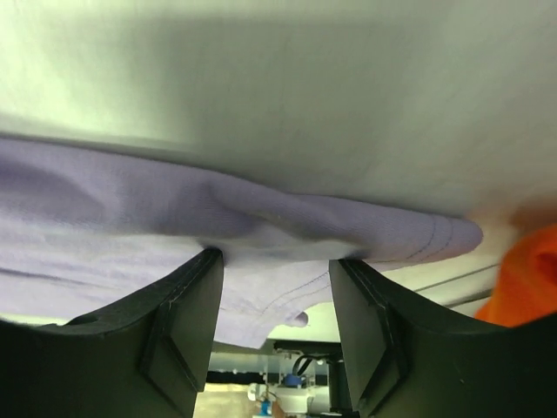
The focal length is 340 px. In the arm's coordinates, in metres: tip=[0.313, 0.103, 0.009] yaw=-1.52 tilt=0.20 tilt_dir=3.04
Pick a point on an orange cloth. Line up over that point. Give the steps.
Orange cloth: at (525, 293)
Where the gripper would land: (270, 251)
Error right in the picture ≈ 0.085 m
Error up in the picture ≈ 0.030 m (measured parallel to the ground, though from here the point appears below the landing spot)
Picture right, in the arm's axes = (cos(yaw), sin(yaw)) = (cos(-1.52), sin(-1.52)) = (0.051, -0.999)
Picture up, in the arm's axes = (-sin(yaw), cos(yaw)) = (0.999, 0.051)
Move = error right * picture right + error up * picture up = 0.085 * (0.051, -0.999) + 0.030 * (0.999, 0.051) = (0.034, -0.083) m
New position = tip + move = (0.313, 0.103) + (0.034, -0.083) = (0.347, 0.020) m
Length of the move = sqrt(0.034^2 + (-0.083)^2) = 0.090 m
Lined up before the move (within 0.02 m)? 0.090 >= 0.02, so no
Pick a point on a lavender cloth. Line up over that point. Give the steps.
Lavender cloth: at (97, 224)
Where the gripper would land: (270, 251)
Error right in the picture ≈ -0.058 m
Error up in the picture ≈ 0.034 m
Picture right, in the arm's axes = (cos(yaw), sin(yaw)) = (cos(-1.52), sin(-1.52)) = (0.051, -0.999)
Picture up, in the arm's axes = (-sin(yaw), cos(yaw)) = (0.999, 0.051)
Move = error right * picture right + error up * picture up = -0.058 * (0.051, -0.999) + 0.034 * (0.999, 0.051) = (0.031, 0.060) m
New position = tip + move = (0.313, 0.103) + (0.031, 0.060) = (0.344, 0.163) m
Length of the move = sqrt(0.031^2 + 0.060^2) = 0.068 m
Lined up before the move (within 0.02 m)? 0.068 >= 0.02, so no
